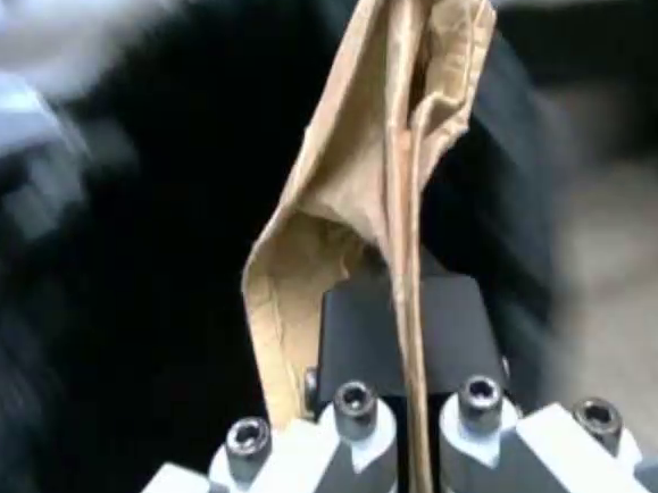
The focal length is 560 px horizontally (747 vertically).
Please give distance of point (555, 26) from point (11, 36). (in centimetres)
73.1 cm
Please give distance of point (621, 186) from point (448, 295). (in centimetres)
114.7 cm
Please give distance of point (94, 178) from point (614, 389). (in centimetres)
58.3 cm
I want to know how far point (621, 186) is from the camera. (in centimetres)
110.6 cm
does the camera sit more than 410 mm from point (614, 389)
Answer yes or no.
yes
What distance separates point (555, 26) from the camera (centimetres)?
84.5 cm
